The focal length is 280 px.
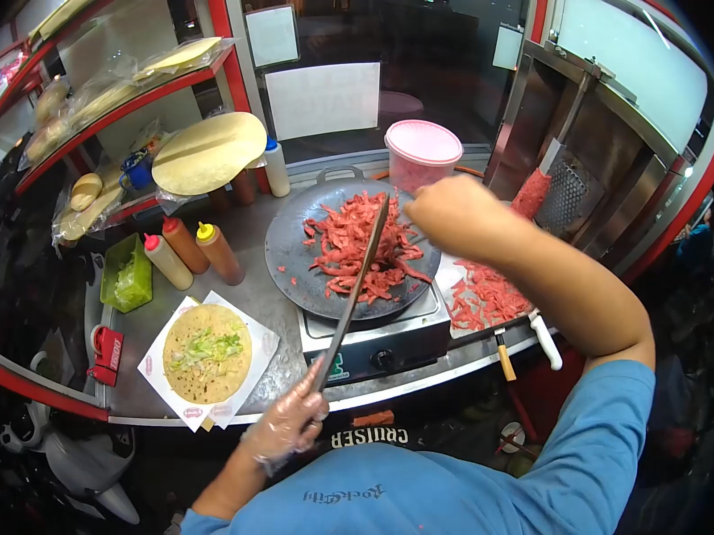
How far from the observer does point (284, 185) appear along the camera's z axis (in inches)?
31.30

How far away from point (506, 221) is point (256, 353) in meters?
0.54

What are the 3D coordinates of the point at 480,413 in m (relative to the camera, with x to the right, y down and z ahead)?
(0.677, 0.777, 1.225)

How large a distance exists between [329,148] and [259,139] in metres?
0.51

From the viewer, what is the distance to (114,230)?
3.025 feet

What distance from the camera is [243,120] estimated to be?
0.51 m

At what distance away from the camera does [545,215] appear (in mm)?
572

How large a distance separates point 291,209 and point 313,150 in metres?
0.52

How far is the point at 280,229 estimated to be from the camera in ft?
1.75

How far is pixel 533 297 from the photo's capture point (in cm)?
23.2

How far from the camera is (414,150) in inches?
25.41

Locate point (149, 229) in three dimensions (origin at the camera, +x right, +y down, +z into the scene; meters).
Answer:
(-0.946, -0.182, 0.991)

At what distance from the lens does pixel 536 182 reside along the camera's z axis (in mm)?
454

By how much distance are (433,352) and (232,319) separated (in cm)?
45.4

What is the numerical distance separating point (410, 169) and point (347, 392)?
598mm

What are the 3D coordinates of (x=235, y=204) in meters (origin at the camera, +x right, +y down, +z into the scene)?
(-0.380, -0.200, 0.791)

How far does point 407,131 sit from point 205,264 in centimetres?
65.8

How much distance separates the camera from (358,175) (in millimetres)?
622
